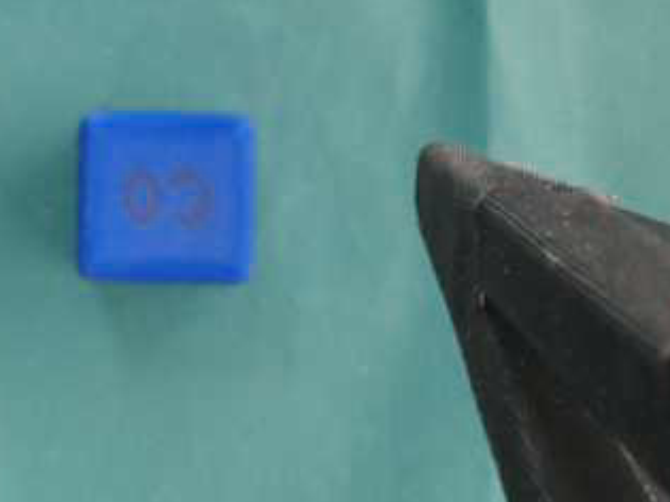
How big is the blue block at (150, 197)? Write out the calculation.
Actual size: about 3.9 cm
Endpoints: (77, 197), (254, 197)
Size in the image = 254 - 77 = 177 px
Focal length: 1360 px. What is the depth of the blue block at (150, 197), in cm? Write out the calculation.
Depth = focal length * actual size / size in the image = 1360 * 3.9 / 177 = 30.0 cm
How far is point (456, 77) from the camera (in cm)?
34.7
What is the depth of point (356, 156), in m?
0.346
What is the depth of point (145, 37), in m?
0.346
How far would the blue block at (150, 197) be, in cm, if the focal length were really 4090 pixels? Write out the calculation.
Depth = focal length * actual size / size in the image = 4090 * 3.9 / 177 = 90.1 cm
